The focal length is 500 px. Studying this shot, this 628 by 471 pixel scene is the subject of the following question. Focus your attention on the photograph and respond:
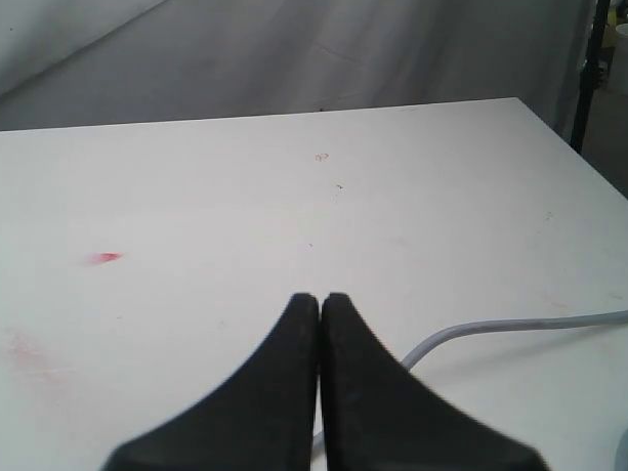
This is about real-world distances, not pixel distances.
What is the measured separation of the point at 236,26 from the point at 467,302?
27.02 inches

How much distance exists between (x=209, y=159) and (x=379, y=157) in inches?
7.44

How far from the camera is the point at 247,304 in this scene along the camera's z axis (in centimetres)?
37.0

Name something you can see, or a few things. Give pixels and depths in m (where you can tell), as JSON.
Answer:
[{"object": "grey cord", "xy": [498, 326]}, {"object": "dark stand pole", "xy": [590, 73], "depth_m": 0.953}]

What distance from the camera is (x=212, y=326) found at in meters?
0.354

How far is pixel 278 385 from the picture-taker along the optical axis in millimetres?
76

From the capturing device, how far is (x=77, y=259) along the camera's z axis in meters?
0.419

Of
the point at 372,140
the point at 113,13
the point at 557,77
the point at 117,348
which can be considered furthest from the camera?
the point at 557,77

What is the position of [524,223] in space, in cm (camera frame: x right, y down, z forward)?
(18.2, -1.0, 44.0)

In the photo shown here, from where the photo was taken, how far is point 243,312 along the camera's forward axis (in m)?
0.363

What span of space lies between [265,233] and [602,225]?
0.287m

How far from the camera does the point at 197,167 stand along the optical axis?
54.6 centimetres

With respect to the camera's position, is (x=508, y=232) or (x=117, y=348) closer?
(x=117, y=348)

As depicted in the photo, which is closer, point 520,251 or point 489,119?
point 520,251

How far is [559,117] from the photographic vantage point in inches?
40.75

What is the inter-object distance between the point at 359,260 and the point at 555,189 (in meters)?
0.217

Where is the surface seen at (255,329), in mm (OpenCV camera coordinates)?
(-40, 64, 350)

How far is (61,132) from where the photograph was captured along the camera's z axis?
0.628 metres
